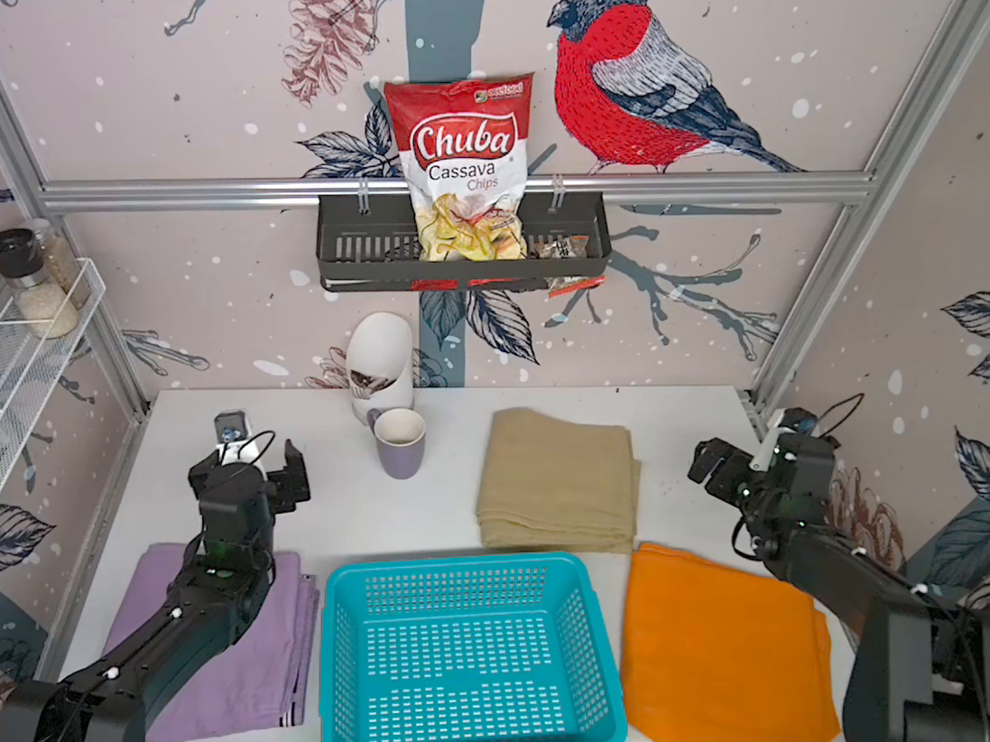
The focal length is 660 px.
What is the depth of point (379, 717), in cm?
86.4
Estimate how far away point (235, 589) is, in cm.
64.2
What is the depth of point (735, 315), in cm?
118.1
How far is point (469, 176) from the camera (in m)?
0.837
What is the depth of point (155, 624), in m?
0.565
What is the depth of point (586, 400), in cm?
122.9
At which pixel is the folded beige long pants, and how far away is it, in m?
(548, 484), 1.082 m
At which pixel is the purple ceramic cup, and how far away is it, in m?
(400, 432), 1.092 m
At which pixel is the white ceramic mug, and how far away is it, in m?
(379, 354), 1.154 m
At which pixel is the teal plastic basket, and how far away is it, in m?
(459, 659), 0.912 m
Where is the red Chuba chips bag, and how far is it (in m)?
(462, 143), 0.815 m
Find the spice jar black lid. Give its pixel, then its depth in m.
(14, 252), 0.801 m
